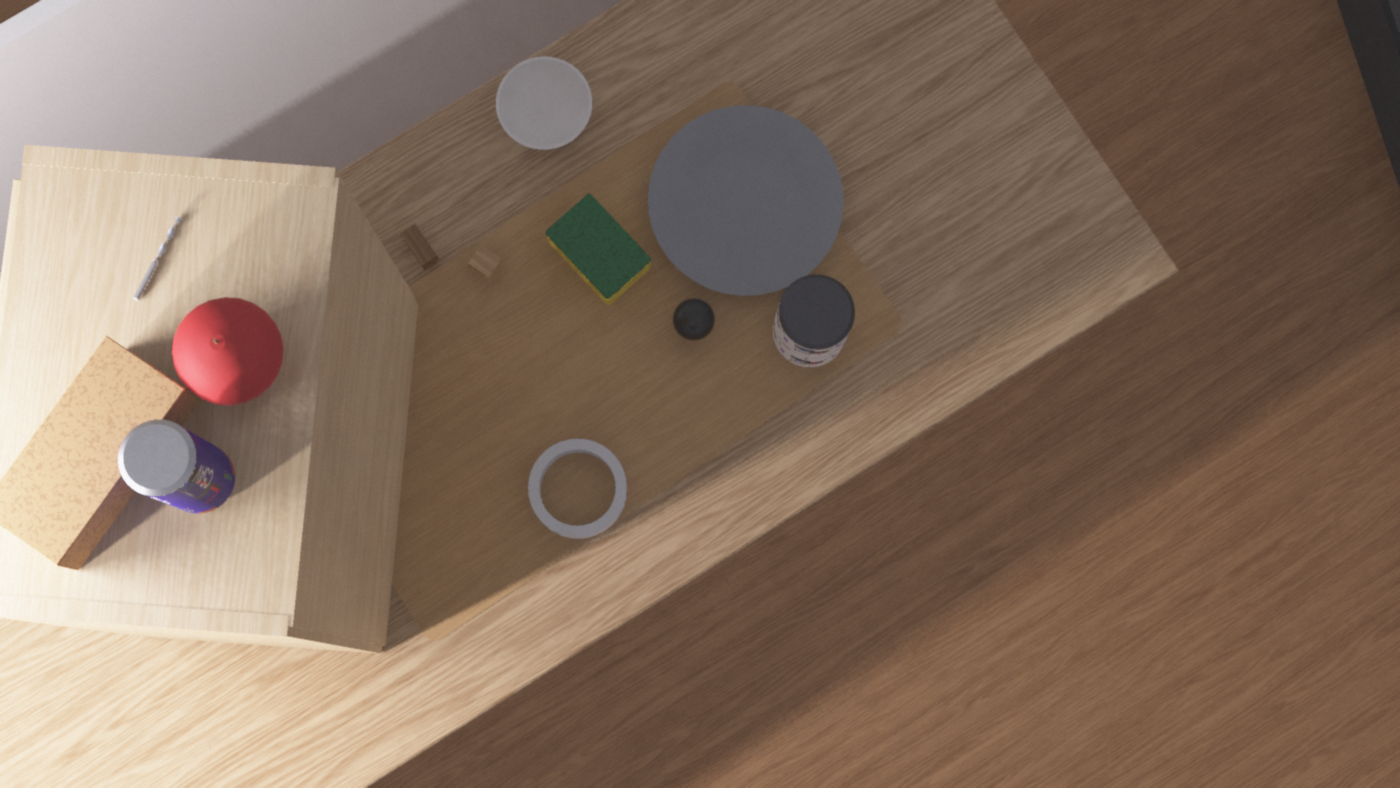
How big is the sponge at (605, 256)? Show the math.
Real span ≈ 9.8 cm
Endpoints: (565, 213), (631, 284)
Span in pixels = √((631 − 565)² + (284 − 213)²) = 97 px
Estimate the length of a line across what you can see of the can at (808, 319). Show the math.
Real span ≈ 7.2 cm
Endpoints: (778, 309), (849, 332)
Span in pixels = √((849 − 778)² + (332 − 309)²) = 75 px
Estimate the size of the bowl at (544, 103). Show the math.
Real span ≈ 9.7 cm
Endpoints: (496, 103), (591, 103)
Span in pixels = 591 − 496 = 95 px
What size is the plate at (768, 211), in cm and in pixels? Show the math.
Real span ≈ 19.7 cm
Endpoints: (659, 157), (832, 243)
Span in pixels = √((832 − 659)² + (243 − 157)²) = 193 px
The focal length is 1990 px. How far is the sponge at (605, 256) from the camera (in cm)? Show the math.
Distance = focal length × real span ÷ span in pixels = 1990 × 9.8 ÷ 97 = 201.1 cm
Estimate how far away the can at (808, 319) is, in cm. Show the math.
Distance = focal length × real span ÷ span in pixels = 1990 × 7.2 ÷ 75 = 191.0 cm
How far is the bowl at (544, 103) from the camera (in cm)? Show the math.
Distance = focal length × real span ÷ span in pixels = 1990 × 9.7 ÷ 95 = 203.2 cm
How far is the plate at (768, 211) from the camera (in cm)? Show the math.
Distance = focal length × real span ÷ span in pixels = 1990 × 19.7 ÷ 193 = 203.1 cm
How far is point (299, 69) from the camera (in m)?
2.351
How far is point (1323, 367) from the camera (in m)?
2.822
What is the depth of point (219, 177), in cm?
153.0
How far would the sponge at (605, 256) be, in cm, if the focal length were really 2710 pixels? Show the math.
Distance = focal length × real span ÷ span in pixels = 2710 × 9.8 ÷ 97 = 273.8 cm
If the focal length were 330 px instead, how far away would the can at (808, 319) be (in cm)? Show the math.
Distance = focal length × real span ÷ span in pixels = 330 × 7.2 ÷ 75 = 31.7 cm
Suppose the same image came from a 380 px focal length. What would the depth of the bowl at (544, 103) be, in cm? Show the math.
Distance = focal length × real span ÷ span in pixels = 380 × 9.7 ÷ 95 = 38.8 cm
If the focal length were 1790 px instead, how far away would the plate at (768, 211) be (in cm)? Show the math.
Distance = focal length × real span ÷ span in pixels = 1790 × 19.7 ÷ 193 = 182.7 cm
